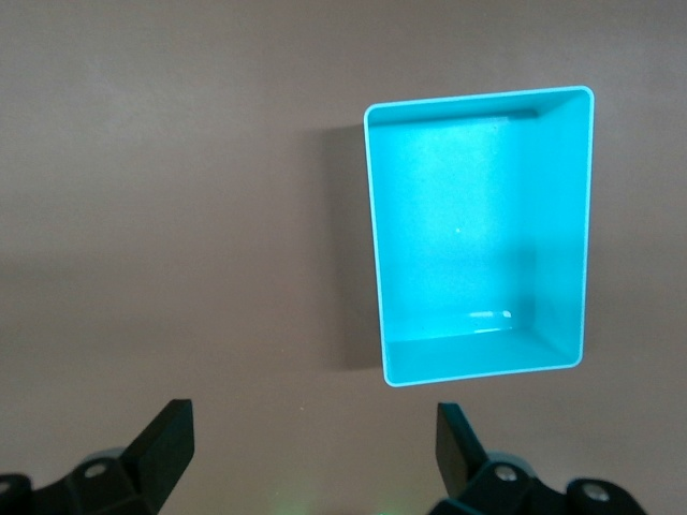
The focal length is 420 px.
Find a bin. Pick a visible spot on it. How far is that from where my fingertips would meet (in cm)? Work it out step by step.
Where the fingertips would meet: pixel (318, 410), depth ≈ 16.4 cm
Bin: pixel (478, 230), depth ≈ 55.9 cm
Ahead = object depth - fingertip depth = 55.9 - 16.4 = 39.5 cm
Right of the fingertips ≈ 18.9 cm
Down from the fingertips ≈ -9.9 cm
Distance = √(ahead² + right² + down²) = √(39.5² + 18.9² + (-9.9)²) = 44.9 cm
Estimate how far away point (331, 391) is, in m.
0.60
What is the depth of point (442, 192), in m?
0.55
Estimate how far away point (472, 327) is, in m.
0.59
